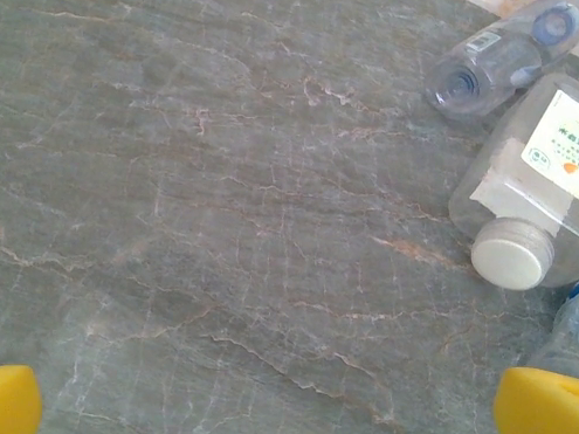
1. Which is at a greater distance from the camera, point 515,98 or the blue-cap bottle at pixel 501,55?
point 515,98
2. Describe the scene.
Several clear plastic bottles lie along the right side of a grey, veined stone-like surface. One has a white cap and a white label, while another, near the top right corner, has blue on it. Two yellow gripper tips show at the bottom corners, and the rest of the surface is bare.
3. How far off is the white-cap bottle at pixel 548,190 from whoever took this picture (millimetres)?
271
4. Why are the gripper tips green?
They aren't green; the gripper tips at the bottom corners are yellow.
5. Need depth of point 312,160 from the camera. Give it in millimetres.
304
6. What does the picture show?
It shows clear plastic bottles on the right of a grey veined surface, with yellow gripper tips at the bottom corners.
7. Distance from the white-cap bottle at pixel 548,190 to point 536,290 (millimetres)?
68
